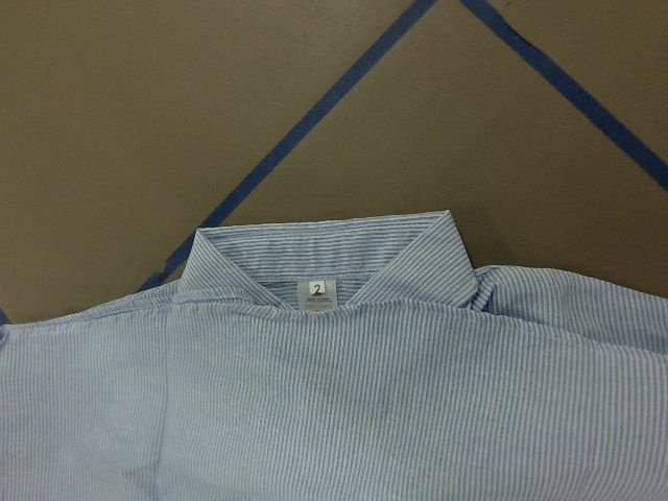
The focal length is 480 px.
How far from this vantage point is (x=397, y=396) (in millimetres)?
257

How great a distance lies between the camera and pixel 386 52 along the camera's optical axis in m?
0.297

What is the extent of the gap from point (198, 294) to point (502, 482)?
0.201m

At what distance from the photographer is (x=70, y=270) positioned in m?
0.352

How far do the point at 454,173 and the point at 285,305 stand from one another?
0.128 metres

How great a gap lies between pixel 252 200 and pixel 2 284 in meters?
0.216

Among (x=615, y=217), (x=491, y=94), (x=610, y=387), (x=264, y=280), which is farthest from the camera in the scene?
(x=264, y=280)

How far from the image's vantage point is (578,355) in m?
0.237

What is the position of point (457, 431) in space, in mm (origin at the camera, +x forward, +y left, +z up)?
(248, -63, -94)

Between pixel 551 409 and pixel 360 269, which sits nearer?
pixel 551 409

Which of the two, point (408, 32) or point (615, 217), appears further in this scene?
point (408, 32)

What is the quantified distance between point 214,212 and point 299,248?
0.221ft

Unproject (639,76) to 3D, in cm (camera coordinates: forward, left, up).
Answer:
(25.8, -16.3, 9.3)

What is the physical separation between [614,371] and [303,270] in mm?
173

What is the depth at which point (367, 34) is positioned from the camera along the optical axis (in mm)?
300

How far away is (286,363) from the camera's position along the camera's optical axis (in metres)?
0.275

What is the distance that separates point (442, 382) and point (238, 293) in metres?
0.131

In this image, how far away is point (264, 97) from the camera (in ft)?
1.042

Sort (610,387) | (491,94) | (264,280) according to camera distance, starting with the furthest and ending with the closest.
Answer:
(264,280), (491,94), (610,387)

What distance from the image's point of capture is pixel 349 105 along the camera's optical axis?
302mm

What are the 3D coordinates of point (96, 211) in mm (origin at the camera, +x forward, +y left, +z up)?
(347, 172, 27)

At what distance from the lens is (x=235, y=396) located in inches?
11.11

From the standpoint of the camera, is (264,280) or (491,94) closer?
(491,94)
